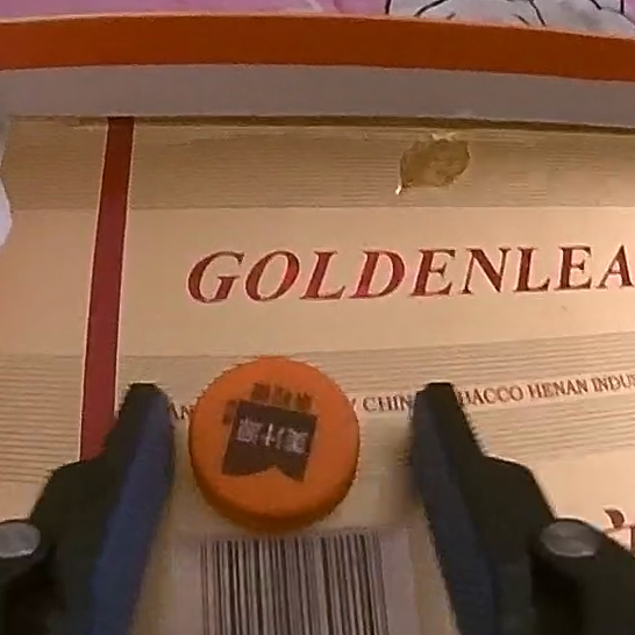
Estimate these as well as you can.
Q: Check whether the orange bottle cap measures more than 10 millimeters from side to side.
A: yep
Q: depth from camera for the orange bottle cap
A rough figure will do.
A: 111 millimeters
